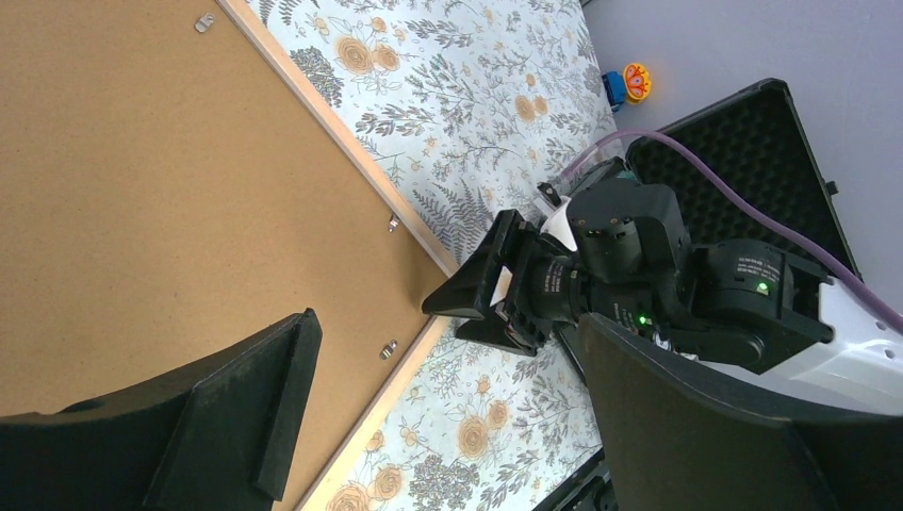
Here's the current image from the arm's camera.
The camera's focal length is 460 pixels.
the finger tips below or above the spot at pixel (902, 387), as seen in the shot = Above
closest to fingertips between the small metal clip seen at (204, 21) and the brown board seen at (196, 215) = The brown board
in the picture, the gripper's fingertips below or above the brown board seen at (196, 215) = Below
